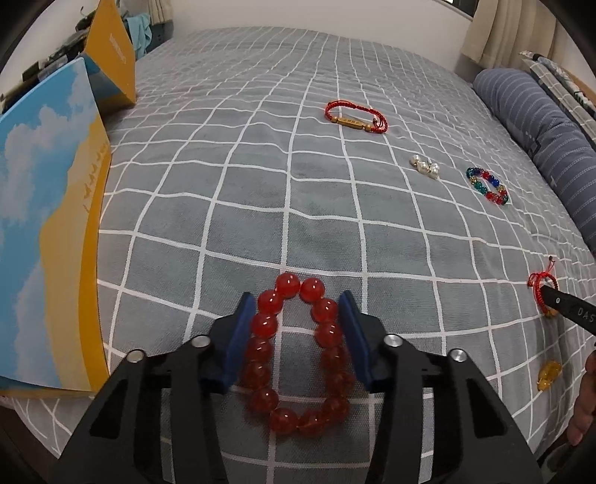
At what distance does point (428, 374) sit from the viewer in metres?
0.060

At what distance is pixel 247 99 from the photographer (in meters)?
0.254

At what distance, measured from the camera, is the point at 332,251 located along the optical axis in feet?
0.444

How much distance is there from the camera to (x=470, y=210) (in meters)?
0.171

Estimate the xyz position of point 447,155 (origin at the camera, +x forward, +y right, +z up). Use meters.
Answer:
(0.233, 0.195, 0.115)

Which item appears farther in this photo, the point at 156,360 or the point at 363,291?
the point at 363,291

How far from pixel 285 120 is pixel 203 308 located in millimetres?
207

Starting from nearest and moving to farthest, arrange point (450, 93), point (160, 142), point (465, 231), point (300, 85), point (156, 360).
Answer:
point (156, 360), point (465, 231), point (160, 142), point (300, 85), point (450, 93)

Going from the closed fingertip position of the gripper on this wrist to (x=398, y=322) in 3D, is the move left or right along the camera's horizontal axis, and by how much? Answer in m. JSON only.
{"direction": "right", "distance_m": 0.058}

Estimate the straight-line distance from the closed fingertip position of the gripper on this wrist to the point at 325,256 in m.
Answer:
0.033

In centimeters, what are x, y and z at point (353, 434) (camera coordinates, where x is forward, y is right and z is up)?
(8.1, 2.8, -9.2)

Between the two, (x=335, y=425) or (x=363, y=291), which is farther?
(x=363, y=291)

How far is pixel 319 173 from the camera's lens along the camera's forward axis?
0.559ft

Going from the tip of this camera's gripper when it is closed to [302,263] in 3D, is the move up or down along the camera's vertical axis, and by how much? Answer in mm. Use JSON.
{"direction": "up", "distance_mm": 24}

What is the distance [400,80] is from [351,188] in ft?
2.020

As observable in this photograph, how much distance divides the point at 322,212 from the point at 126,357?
0.136 m

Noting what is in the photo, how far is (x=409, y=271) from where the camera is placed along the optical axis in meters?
0.132

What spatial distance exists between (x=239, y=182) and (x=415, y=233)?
13.0 centimetres

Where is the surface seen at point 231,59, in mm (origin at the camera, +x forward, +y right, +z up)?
(461, -181, 515)

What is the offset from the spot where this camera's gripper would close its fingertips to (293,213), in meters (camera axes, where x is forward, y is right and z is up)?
(0.016, -0.002, 0.055)

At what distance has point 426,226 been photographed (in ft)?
0.497

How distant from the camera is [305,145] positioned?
194 mm

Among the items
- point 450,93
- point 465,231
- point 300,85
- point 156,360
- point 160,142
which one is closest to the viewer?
point 156,360

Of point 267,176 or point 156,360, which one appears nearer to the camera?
point 156,360

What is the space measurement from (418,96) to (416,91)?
0.056 m

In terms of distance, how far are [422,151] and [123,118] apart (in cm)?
40.6

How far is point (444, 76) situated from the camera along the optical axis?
2.033 ft
